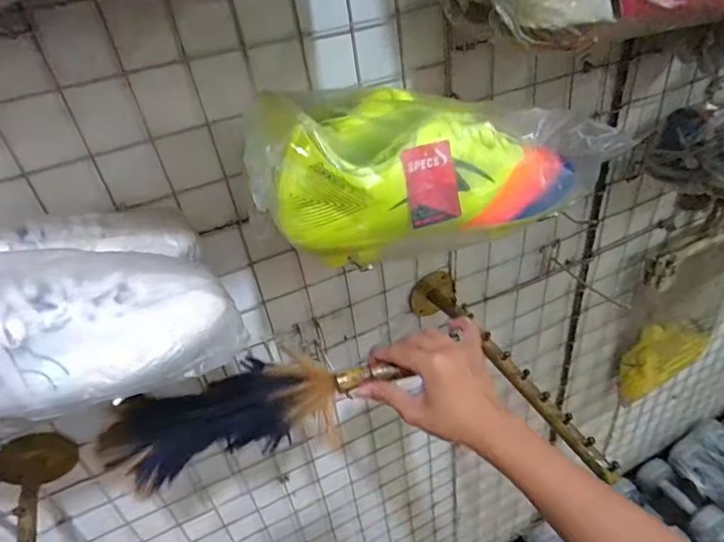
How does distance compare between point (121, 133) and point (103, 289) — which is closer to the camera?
point (103, 289)

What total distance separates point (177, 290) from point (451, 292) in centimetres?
41.7

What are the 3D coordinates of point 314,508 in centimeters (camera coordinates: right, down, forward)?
(-7.8, 38.8, 77.7)

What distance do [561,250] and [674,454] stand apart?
0.95 metres

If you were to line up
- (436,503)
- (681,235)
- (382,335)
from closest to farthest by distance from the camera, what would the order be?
(382,335) < (681,235) < (436,503)

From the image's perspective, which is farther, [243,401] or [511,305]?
[511,305]

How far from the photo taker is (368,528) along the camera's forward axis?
2.898 feet

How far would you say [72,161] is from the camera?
390mm

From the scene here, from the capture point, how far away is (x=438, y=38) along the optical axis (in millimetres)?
459

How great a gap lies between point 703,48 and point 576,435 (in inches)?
16.13

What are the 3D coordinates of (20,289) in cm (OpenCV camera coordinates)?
(-20.0, 1.1, 27.9)

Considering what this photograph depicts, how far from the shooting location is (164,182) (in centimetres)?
42.7

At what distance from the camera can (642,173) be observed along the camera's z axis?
0.69m

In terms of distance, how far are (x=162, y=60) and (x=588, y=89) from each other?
48.6 centimetres

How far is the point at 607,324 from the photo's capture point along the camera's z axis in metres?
0.85

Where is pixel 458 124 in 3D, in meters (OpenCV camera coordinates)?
(0.069, -0.105, 0.342)

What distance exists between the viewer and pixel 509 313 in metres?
0.74

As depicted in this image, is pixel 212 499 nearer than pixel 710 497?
Yes

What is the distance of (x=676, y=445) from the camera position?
1.30 metres

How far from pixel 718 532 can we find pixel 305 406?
1.33m

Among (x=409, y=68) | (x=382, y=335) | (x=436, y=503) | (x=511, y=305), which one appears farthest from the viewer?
(x=436, y=503)

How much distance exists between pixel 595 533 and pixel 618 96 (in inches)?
20.26

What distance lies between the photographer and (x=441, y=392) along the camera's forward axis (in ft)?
1.31
